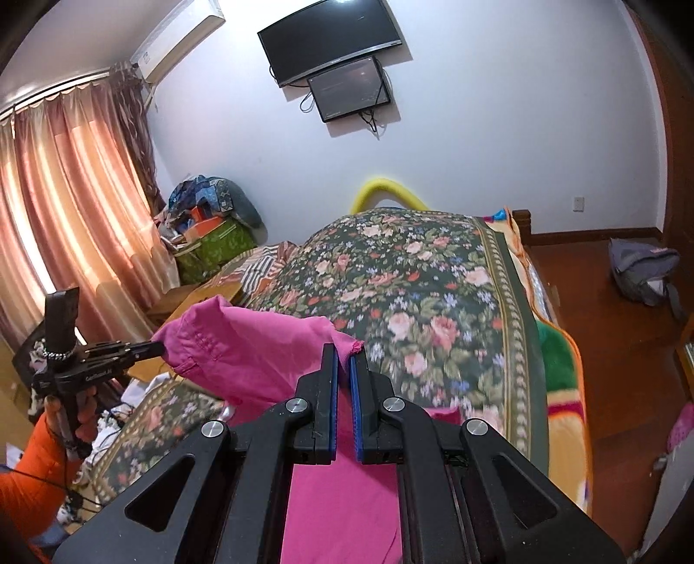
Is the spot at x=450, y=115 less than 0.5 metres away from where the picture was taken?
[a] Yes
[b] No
b
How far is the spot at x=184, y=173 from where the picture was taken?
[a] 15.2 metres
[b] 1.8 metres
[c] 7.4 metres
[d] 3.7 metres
b
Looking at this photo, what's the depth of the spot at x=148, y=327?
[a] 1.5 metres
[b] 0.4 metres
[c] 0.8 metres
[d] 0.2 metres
a
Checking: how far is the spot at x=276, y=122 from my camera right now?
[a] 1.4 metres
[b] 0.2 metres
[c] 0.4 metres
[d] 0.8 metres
a
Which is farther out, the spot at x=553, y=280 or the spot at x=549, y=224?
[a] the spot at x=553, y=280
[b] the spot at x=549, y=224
b
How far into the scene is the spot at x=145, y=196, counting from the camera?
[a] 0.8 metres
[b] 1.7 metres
b
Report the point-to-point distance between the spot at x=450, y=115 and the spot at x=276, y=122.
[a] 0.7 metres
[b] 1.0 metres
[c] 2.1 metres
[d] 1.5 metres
b
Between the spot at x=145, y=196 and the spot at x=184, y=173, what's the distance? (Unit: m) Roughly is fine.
0.4 metres
